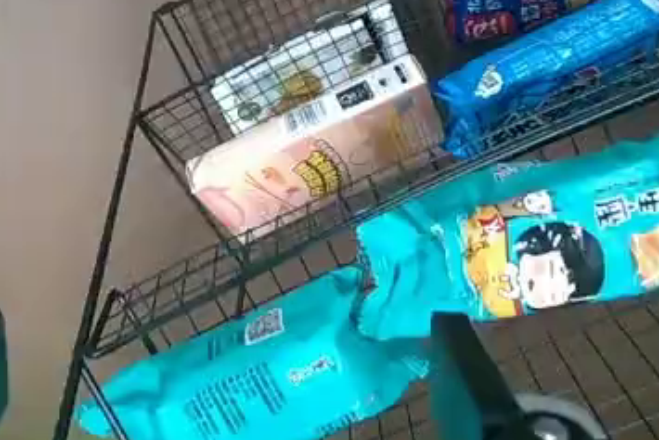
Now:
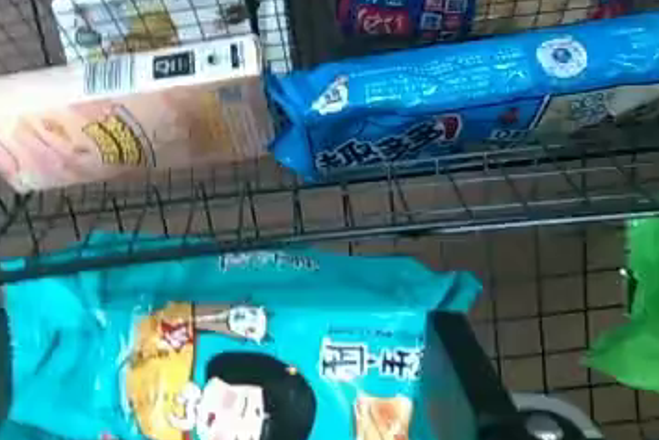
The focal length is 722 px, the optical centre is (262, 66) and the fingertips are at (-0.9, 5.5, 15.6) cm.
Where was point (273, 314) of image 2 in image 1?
[553, 192]
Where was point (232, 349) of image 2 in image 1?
[534, 225]
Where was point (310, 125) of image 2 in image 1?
[478, 109]
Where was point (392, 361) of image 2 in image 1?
[646, 201]
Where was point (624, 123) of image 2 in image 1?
out of view
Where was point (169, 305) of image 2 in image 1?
[478, 210]
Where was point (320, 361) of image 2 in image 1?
[595, 216]
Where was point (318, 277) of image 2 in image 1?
[568, 164]
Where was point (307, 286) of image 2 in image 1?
[565, 170]
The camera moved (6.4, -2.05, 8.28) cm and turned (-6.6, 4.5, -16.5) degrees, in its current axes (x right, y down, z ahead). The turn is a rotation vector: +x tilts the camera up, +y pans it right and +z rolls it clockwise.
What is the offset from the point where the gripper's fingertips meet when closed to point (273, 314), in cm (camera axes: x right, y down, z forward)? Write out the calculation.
In image 1: (553, 192)
Lens distortion: small
Without the rotation = (553, 192) rotated by (6.6, -4.5, 16.5) degrees = (451, 172)
Parallax in x = 451 − 273 = 178 px
Pixels from centre = 451 − 262 = 189 px
Depth = (focal length × move right − pixels from centre × move ahead) / parallax = (722 × 6.4 − 189 × 8.28) / 178 = (4620.8 − 1564.92) / 178 = 3055.88 / 178 = 17.2 cm
Right of the camera = (x − centre x) × depth / focal length = (273 − 262) × 17.2 / 722 = 0.3 cm
Down from the camera = (y − centre y) × depth / focal length = (314 − 66) × 17.2 / 722 = 5.9 cm
From the fingertips = (right, down, depth) − fingertips = (0.3, 5.9, 17.2) − (-0.9, 5.5, 15.6) = (1.2, 0.4, 1.6) cm
Would the fingertips close on that exact spot? no
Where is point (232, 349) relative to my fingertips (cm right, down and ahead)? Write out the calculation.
In image 1: (534, 225)
Lens distortion: small
Without the rotation = (534, 225) rotated by (6.6, -4.5, 16.5) degrees = (425, 197)
Parallax in x = 425 − 232 = 193 px
Pixels from centre = 425 − 262 = 163 px
Depth = (focal length × move right − pixels from centre × move ahead) / parallax = (722 × 6.4 − 163 × 8.28) / 193 = (4620.8 − 1349.64) / 193 = 3271.16 / 193 = 16.9 cm
Right of the camera = (x − centre x) × depth / focal length = (232 − 262) × 16.9 / 722 = -0.7 cm
Down from the camera = (y − centre y) × depth / focal length = (349 − 66) × 16.9 / 722 = 6.6 cm
From the fingertips = (right, down, depth) − fingertips = (-0.7, 6.6, 16.9) − (-0.9, 5.5, 15.6) = (0.2, 1.1, 1.3) cm
Would the fingertips close on that exact spot? maybe
